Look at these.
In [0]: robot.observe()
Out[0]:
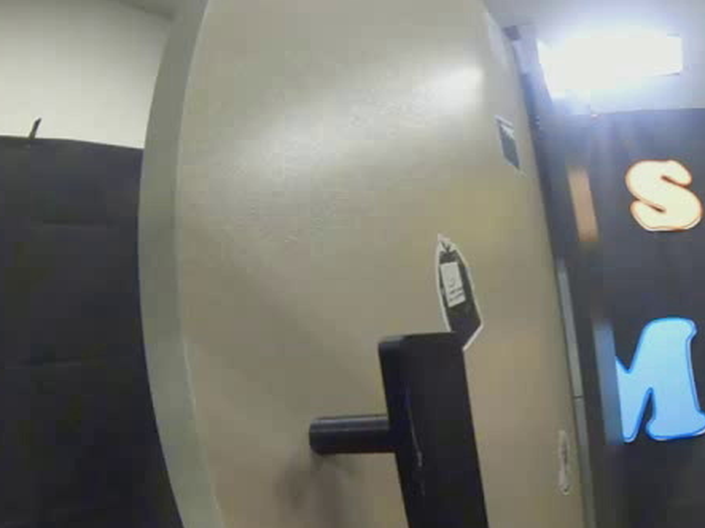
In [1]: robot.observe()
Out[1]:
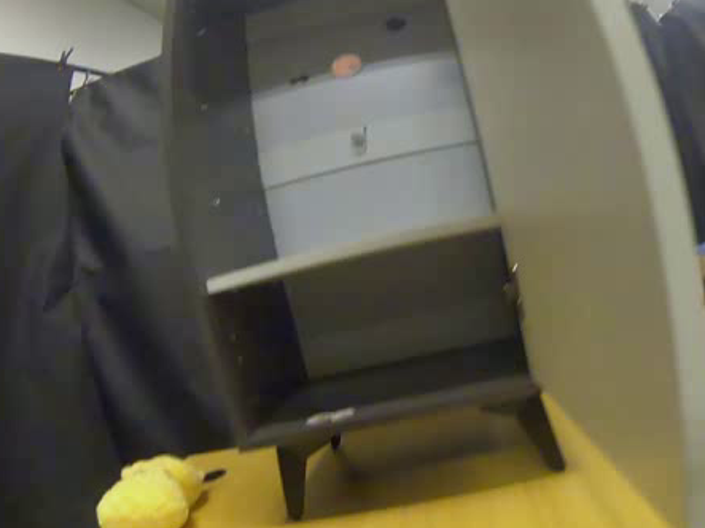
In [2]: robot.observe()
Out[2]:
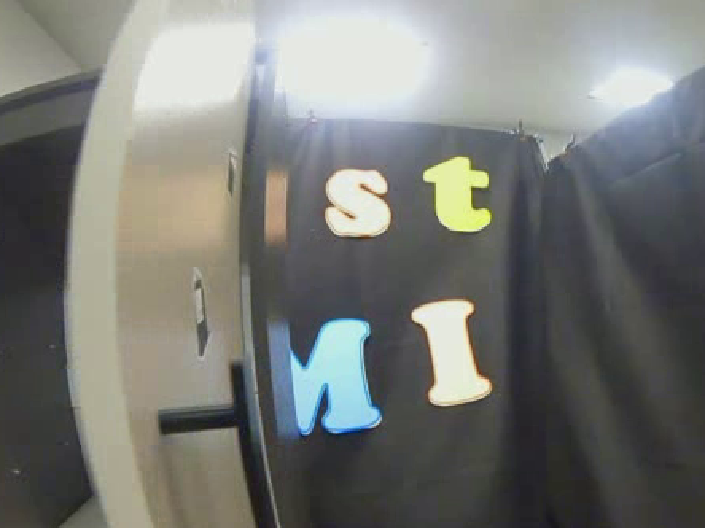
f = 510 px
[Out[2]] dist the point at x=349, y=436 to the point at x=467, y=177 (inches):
34
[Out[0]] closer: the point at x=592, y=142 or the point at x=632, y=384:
point at x=632, y=384
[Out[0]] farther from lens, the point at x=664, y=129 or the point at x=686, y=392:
point at x=664, y=129
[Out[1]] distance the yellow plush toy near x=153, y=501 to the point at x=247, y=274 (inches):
14
